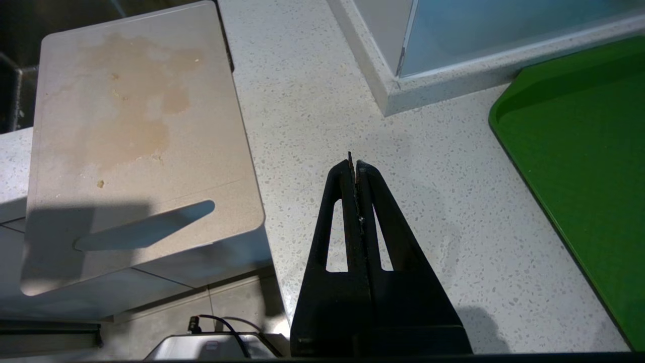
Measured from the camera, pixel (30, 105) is 28.2 in away.
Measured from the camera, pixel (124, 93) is 16.4 in away.
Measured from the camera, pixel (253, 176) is 14.3 in away.
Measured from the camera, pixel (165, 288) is 35.7 in away.
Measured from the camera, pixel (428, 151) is 14.8 in away.
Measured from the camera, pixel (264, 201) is 13.9 in away.
